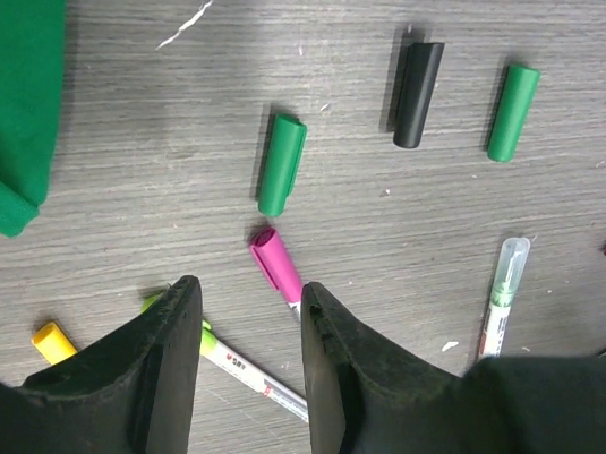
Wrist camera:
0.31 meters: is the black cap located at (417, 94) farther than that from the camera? No
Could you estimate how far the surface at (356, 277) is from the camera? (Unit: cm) Depth: 25.2 centimeters.
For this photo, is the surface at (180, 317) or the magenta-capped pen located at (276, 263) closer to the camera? The surface at (180, 317), by the look of it.
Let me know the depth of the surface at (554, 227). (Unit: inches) Roughly 10.9 inches from the viewpoint.
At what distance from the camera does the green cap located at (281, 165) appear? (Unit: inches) Roughly 7.5 inches from the viewpoint.
